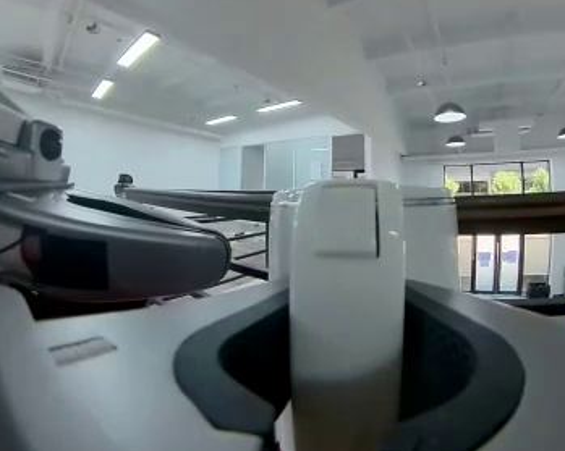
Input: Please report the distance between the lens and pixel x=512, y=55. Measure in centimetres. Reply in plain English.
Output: Pixel x=512, y=55 sits 233.6cm from the camera.
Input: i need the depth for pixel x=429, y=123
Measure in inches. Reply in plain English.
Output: From the lens, pixel x=429, y=123 is about 214.7in away.
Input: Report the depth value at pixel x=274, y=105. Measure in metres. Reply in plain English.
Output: Pixel x=274, y=105 has a depth from the camera of 4.985m.
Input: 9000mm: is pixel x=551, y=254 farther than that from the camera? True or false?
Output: False
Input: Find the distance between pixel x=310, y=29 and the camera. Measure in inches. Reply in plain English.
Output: From where the picture was taken, pixel x=310, y=29 is about 94.6in away.
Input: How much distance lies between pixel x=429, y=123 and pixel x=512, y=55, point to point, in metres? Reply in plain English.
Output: A string stretched from pixel x=429, y=123 to pixel x=512, y=55 would measure 3.121m.
